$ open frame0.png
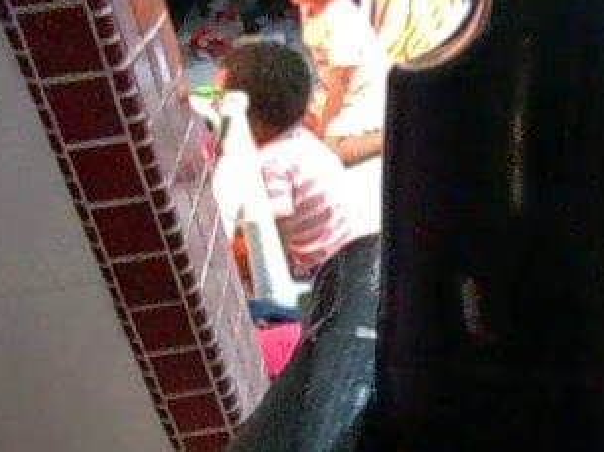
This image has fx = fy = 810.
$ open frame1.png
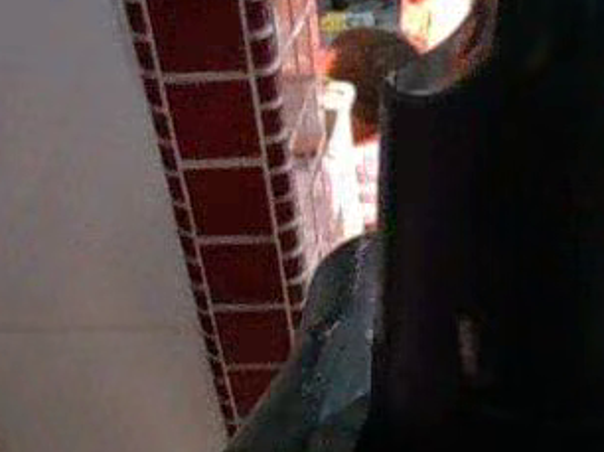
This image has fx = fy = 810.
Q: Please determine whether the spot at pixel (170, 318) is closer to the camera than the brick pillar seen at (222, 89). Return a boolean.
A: False
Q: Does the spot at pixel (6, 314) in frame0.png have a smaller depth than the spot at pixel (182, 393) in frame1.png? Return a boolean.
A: False
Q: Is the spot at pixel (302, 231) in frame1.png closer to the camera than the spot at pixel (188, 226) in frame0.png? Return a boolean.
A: True
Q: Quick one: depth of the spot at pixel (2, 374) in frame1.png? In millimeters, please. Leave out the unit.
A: 588
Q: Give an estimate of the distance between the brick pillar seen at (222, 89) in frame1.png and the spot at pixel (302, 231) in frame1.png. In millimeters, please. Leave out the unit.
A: 104
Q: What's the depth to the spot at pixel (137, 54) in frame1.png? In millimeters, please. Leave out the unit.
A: 438
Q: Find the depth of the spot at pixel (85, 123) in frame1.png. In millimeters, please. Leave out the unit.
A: 465
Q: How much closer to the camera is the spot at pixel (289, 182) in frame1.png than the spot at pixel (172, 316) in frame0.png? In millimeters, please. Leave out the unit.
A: 236
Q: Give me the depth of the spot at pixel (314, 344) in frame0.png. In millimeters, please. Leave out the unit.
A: 72
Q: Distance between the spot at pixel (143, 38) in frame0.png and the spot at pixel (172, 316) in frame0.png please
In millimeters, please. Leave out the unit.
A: 227
